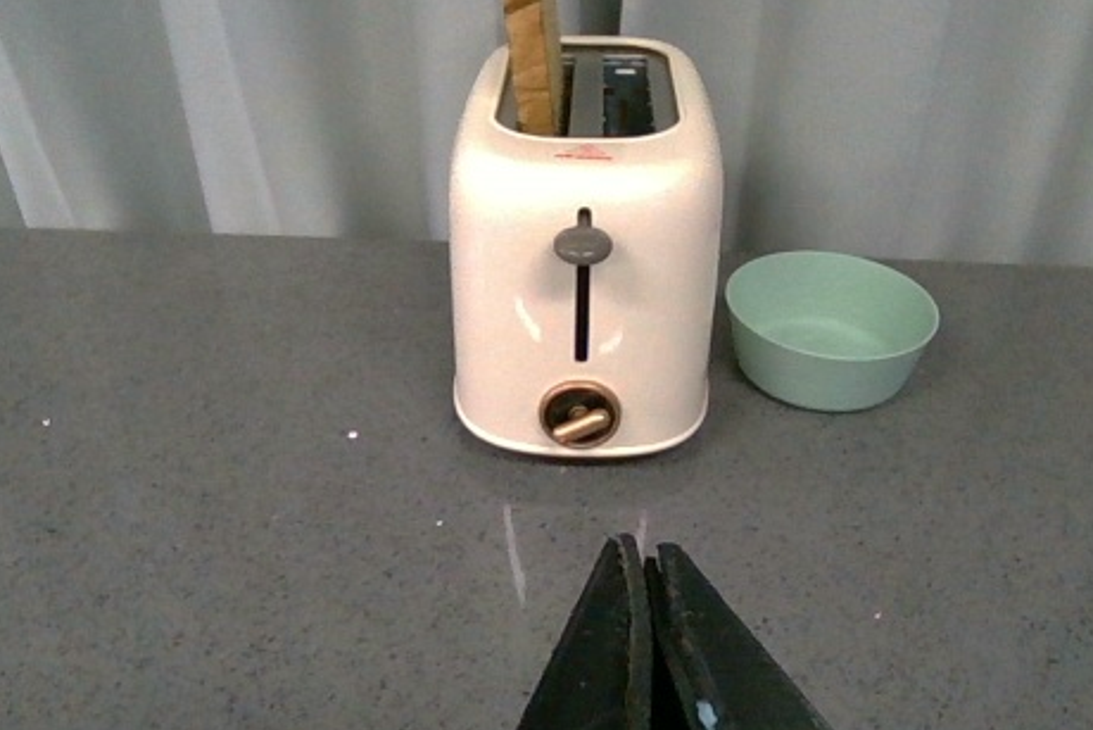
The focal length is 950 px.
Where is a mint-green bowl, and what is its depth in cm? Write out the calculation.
Location: (832, 331)
Edge pixels: (733, 331), (934, 331)
Size in pixels = 934 - 733 = 201 px
True size ≈ 11.4 cm
Depth = focal length · true size / size in pixels = 950 · 11.4 / 201 = 53.9 cm
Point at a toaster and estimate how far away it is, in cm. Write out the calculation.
Location: (585, 229)
Edge pixels: (450, 247), (716, 247)
Size in pixels = 716 - 450 = 266 px
True size ≈ 12.2 cm
Depth = focal length · true size / size in pixels = 950 · 12.2 / 266 = 43.6 cm
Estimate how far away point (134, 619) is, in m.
0.409
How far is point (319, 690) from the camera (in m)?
0.378
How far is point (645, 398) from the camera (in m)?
0.459
